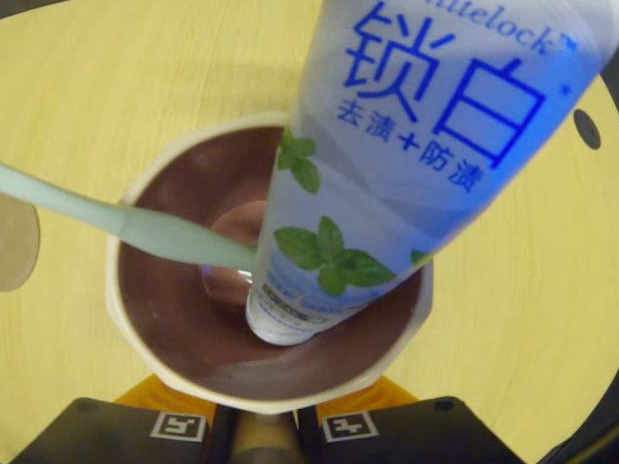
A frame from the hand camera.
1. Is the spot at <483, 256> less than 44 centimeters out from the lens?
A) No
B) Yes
B) Yes
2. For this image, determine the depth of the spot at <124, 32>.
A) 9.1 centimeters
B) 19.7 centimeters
B) 19.7 centimeters
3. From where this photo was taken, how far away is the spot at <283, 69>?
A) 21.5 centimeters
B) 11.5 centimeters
A) 21.5 centimeters
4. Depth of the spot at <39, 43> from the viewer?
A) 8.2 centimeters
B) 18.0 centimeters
B) 18.0 centimeters
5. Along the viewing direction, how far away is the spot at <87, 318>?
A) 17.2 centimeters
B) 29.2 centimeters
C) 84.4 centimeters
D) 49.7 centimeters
A) 17.2 centimeters
